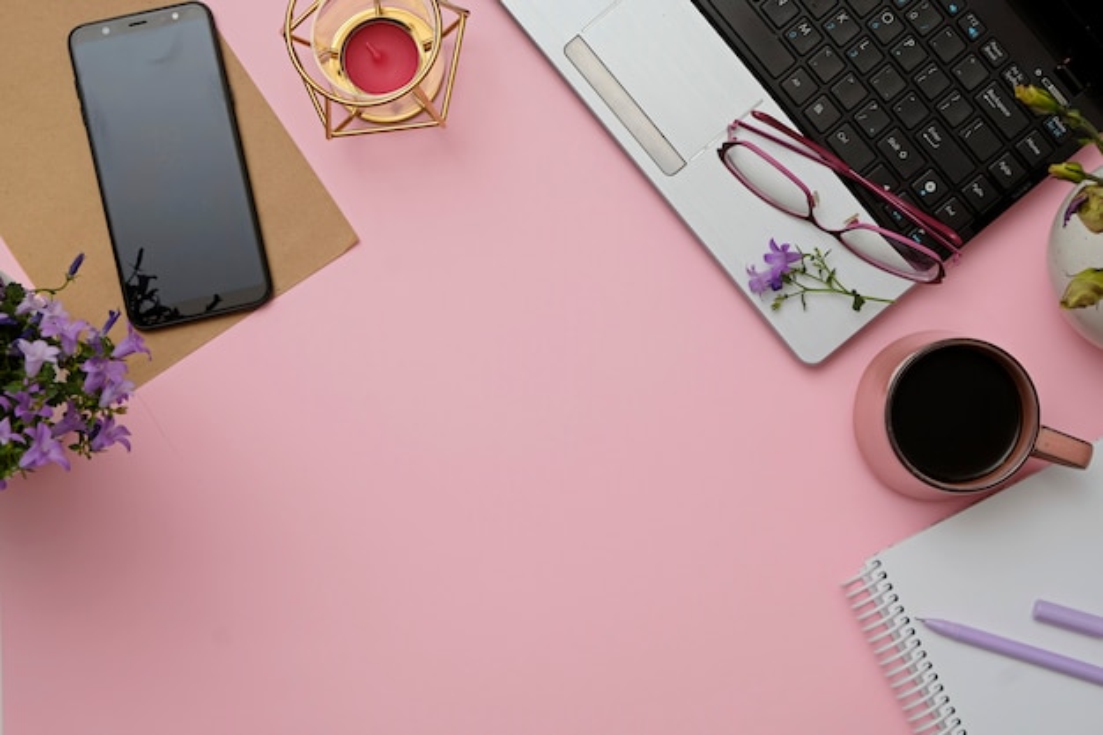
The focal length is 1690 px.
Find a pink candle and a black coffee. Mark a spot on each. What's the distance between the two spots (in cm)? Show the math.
Pink candle: at (381, 57), depth ≈ 87.5 cm
Black coffee: at (955, 413), depth ≈ 83.8 cm
Gap in the image plane ≈ 34.1 cm
Depth gap = 87.5 - 83.8 = 3.7 cm
Straight-line distance = √(gap in the image plane² + depth gap²) = √(34.1² + 3.7²) = 34.3 cm
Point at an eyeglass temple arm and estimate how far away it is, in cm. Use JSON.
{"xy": [850, 173], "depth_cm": 85.6}
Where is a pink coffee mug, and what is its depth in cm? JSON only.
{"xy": [952, 418], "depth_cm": 83.8}
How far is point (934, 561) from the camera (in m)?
0.876
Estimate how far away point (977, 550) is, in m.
0.873
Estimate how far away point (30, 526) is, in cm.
89.6
